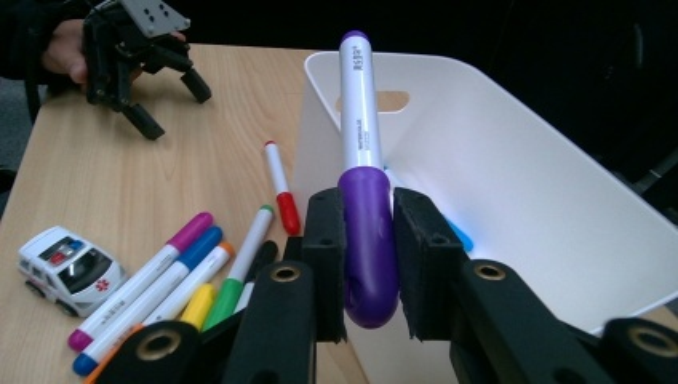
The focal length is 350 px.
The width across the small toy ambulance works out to 4.5 centimetres.
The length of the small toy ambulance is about 6.3 centimetres.
